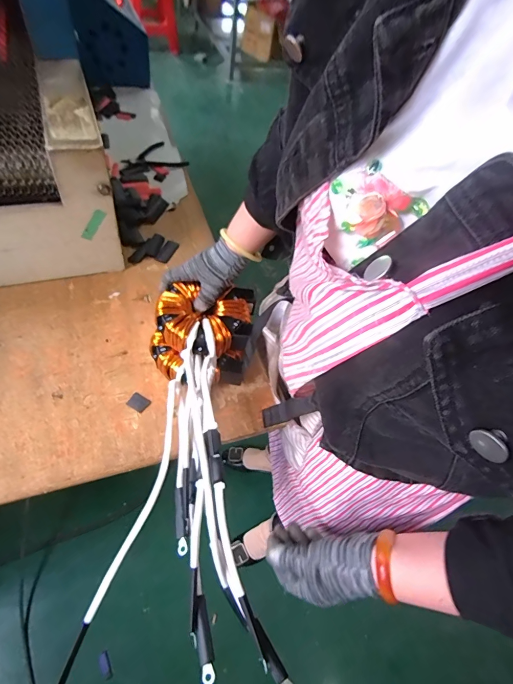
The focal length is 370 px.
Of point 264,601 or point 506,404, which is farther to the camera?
point 264,601

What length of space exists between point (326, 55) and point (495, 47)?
0.379ft

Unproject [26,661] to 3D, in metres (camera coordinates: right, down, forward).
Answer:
(-0.585, 0.813, 0.901)

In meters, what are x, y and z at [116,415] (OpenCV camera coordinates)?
(-0.202, 0.106, 0.523)

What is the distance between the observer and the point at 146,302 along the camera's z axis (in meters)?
0.65

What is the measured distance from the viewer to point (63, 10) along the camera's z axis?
2.180 feet

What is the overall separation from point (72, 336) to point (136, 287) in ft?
0.47

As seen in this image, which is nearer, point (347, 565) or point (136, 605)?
point (347, 565)

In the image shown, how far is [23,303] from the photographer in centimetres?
60.8

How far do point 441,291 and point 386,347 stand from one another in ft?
0.13

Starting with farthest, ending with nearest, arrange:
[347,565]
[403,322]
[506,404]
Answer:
[347,565]
[403,322]
[506,404]

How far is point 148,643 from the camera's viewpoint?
3.049ft

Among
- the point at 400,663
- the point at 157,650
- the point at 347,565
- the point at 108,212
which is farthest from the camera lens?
the point at 400,663

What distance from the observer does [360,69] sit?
20.0 centimetres

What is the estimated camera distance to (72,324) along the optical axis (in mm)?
602

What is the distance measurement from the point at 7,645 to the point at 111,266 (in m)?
1.00

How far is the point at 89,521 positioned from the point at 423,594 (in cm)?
104.3

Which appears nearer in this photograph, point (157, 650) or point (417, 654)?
point (157, 650)

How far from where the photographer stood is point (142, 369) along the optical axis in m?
0.57

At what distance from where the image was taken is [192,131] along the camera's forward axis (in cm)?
242.6

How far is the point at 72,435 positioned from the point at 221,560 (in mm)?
258

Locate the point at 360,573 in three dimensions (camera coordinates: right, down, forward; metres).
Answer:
(0.097, 0.218, 0.339)

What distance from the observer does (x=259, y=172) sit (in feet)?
1.49
